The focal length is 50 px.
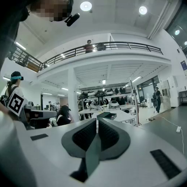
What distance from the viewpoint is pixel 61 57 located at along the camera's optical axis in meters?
2.364

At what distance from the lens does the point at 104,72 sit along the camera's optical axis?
2.923 metres

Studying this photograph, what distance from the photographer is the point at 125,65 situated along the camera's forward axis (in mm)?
2234

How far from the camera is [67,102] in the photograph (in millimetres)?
5341

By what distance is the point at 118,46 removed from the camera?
6.242ft

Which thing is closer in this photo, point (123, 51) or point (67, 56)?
point (123, 51)

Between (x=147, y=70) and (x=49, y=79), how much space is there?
614.4 cm

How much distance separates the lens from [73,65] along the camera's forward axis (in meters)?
1.911

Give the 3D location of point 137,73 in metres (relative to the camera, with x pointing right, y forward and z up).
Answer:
(2.726, 2.734, 1.264)

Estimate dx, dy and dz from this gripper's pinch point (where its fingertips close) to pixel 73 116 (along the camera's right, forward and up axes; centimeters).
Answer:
(-62.8, 155.7, -68.5)

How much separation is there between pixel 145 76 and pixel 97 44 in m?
4.559

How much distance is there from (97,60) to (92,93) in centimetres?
117.1

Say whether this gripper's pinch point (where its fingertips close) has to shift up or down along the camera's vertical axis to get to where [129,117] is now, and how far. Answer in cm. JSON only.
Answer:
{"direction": "down", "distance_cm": 32.8}

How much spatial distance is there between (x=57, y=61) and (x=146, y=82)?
668.9 cm

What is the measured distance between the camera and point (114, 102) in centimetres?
172.7

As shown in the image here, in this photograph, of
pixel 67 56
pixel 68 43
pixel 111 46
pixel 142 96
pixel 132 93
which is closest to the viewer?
pixel 132 93

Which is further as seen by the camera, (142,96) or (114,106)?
(142,96)

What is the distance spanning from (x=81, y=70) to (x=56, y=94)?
428.2 cm

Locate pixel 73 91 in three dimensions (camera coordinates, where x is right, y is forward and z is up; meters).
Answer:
(-0.647, 1.766, 0.051)

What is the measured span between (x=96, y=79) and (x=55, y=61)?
104.02 inches

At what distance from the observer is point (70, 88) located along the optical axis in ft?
5.903

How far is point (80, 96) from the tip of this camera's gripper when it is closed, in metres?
1.857

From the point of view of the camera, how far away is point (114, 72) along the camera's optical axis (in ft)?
9.489

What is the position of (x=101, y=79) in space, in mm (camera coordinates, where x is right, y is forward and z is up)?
(549, 3823, 971)

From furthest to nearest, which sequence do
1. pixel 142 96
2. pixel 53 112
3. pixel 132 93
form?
pixel 142 96 > pixel 132 93 > pixel 53 112

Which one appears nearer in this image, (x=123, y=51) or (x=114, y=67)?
(x=123, y=51)

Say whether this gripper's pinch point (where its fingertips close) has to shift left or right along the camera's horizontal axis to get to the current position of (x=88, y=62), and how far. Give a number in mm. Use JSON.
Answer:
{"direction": "left", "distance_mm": 190}
